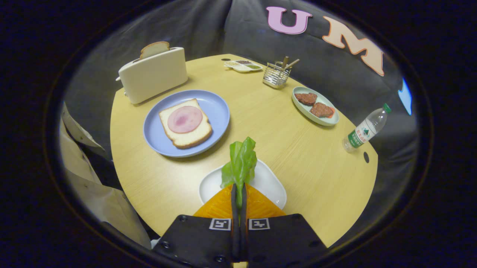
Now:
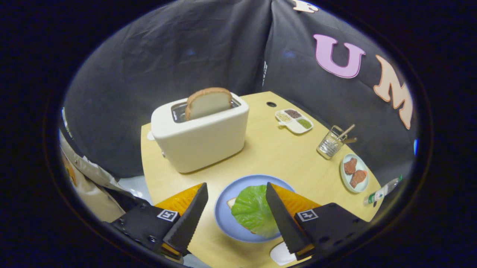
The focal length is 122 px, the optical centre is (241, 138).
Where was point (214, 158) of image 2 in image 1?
[160, 89]
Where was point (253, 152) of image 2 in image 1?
[196, 86]
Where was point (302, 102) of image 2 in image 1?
[258, 58]
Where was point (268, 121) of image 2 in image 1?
[217, 67]
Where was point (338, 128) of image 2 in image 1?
[281, 63]
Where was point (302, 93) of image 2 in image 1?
[257, 51]
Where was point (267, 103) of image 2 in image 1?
[222, 59]
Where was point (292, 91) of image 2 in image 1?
[249, 51]
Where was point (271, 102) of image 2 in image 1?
[226, 58]
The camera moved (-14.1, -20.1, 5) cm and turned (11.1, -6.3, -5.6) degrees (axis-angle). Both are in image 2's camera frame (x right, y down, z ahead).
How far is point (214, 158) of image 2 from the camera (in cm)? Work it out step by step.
In image 1: (160, 89)
Lens distortion: too large to triangulate
Depth by eye ≈ 30.9 cm
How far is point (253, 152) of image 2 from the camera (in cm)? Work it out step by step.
In image 1: (196, 86)
Lens distortion: too large to triangulate
Depth by eye ≈ 38.8 cm
